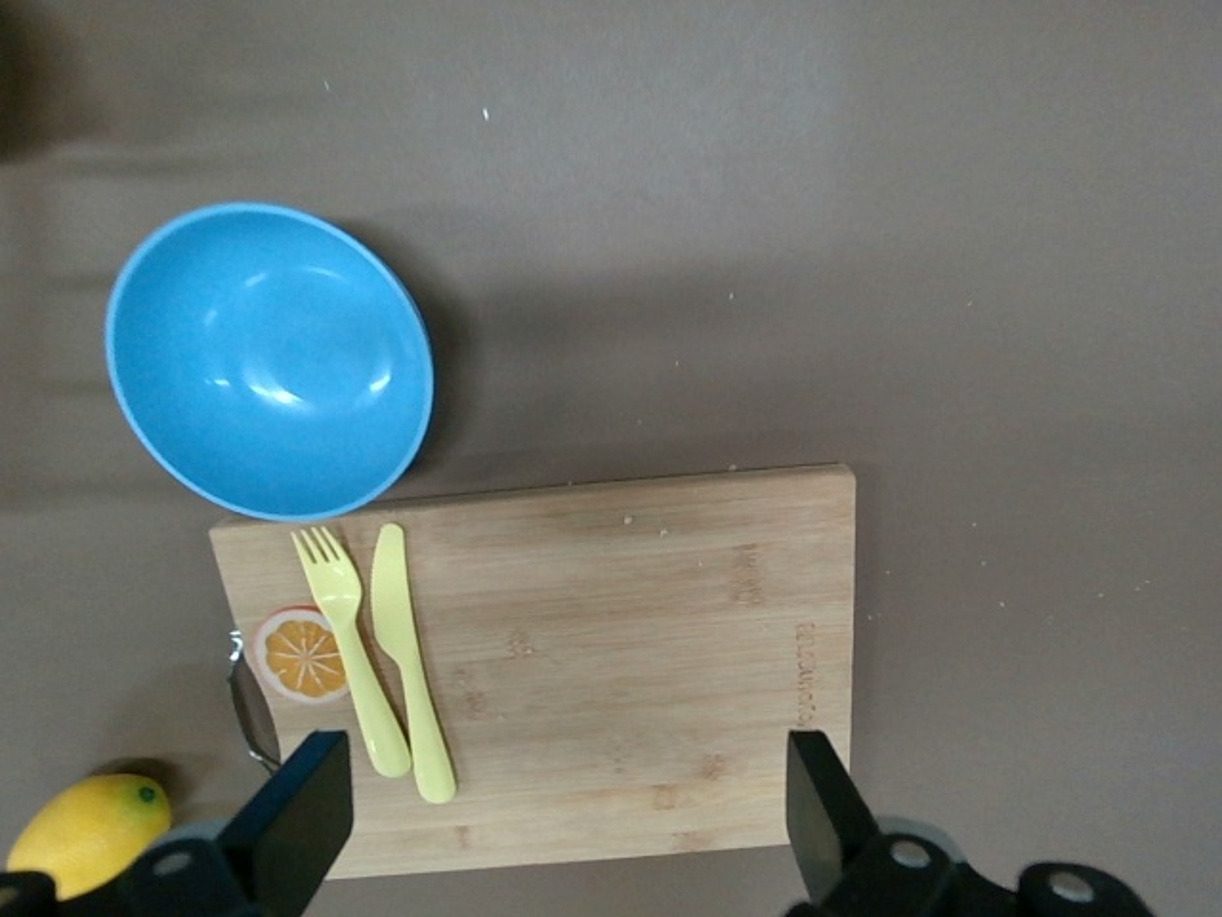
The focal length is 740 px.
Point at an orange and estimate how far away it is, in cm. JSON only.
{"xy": [298, 663], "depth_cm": 39.4}
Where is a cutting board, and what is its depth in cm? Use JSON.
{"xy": [631, 639], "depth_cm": 39.6}
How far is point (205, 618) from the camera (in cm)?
40.4
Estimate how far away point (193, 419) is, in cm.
32.9
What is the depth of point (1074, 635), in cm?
41.7
